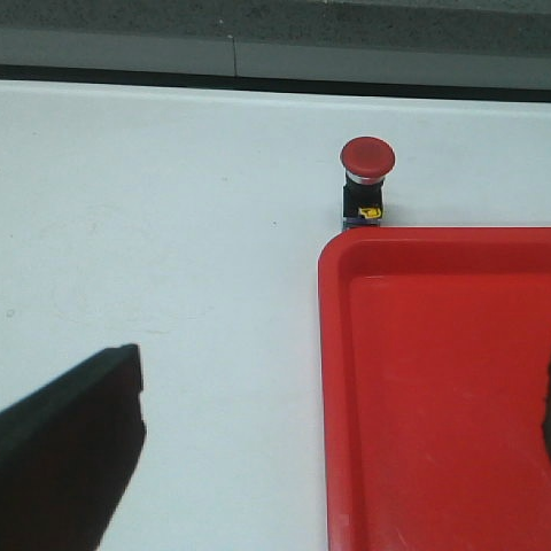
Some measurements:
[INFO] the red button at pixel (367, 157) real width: 4 cm.
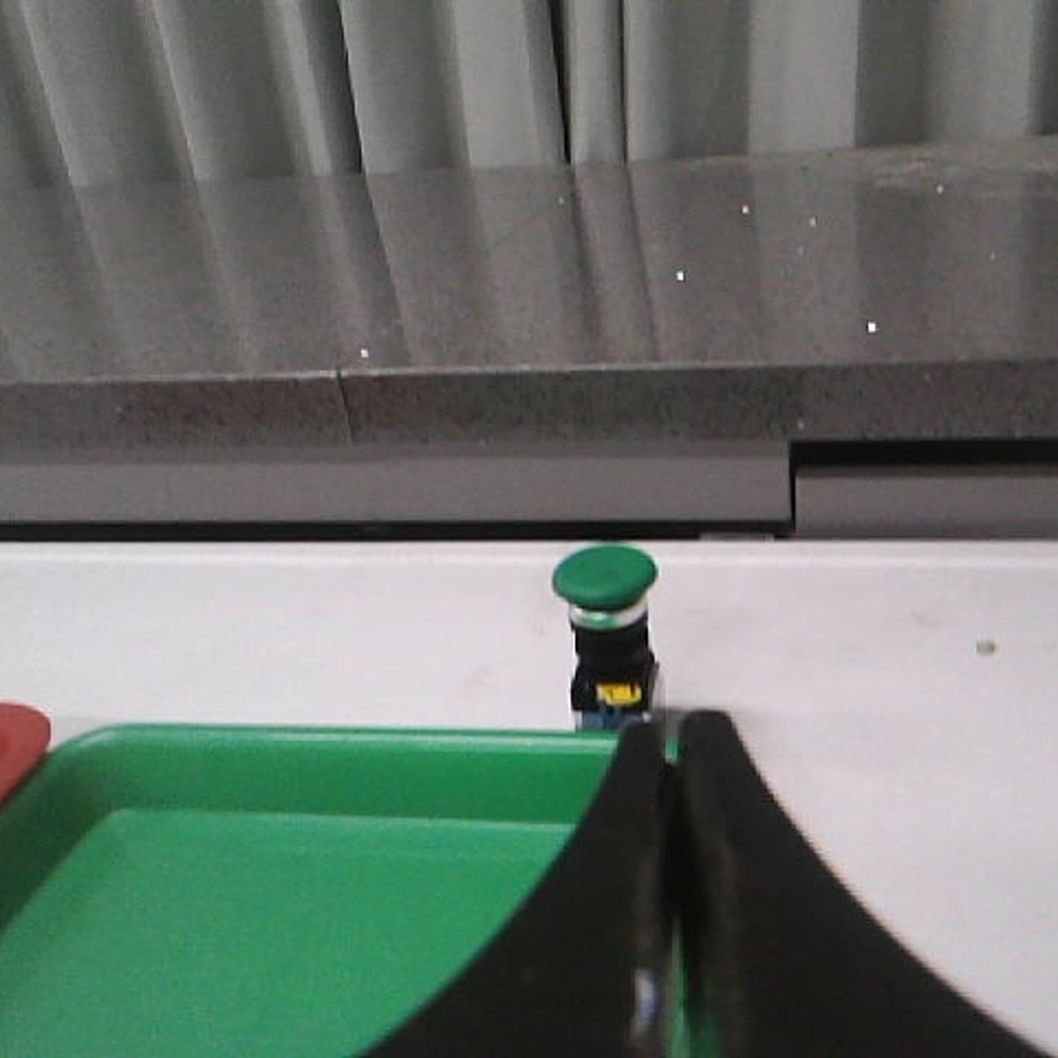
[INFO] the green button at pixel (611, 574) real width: 4 cm.
